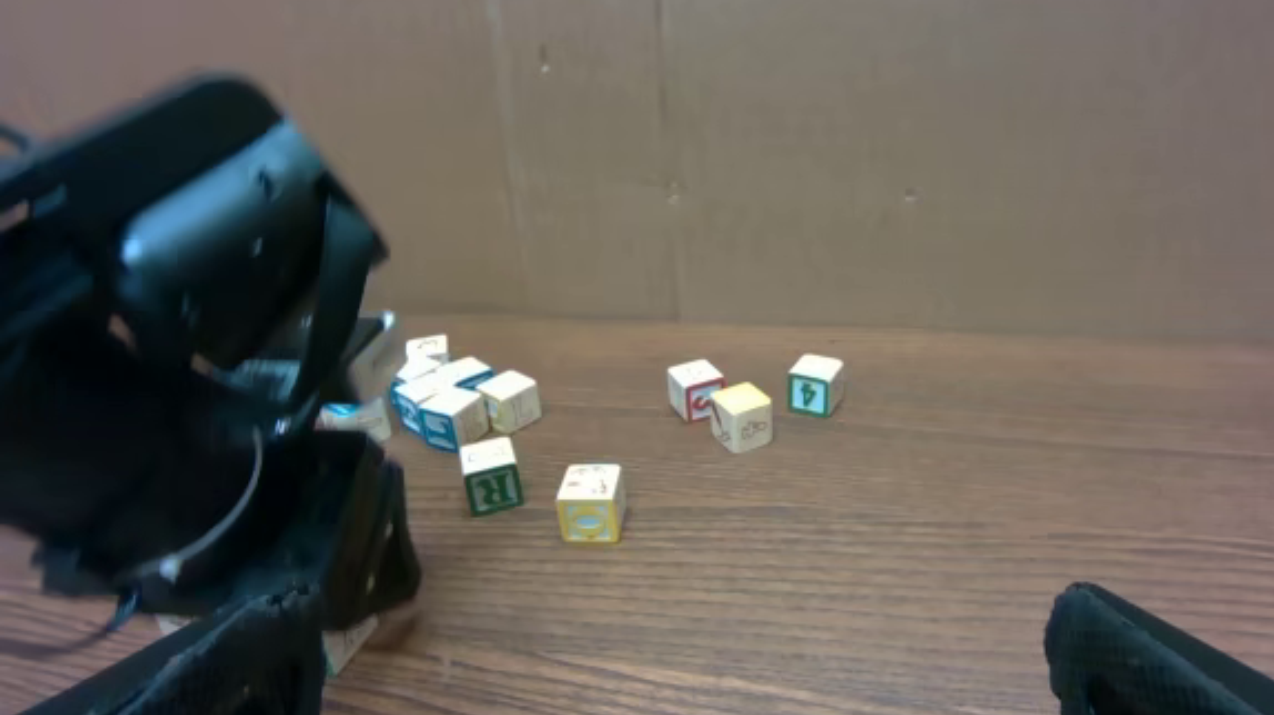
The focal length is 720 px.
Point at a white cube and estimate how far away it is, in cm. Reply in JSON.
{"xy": [693, 378], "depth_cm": 48.2}
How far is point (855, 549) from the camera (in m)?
0.369
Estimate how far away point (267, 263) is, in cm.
19.1
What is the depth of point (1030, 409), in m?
0.484
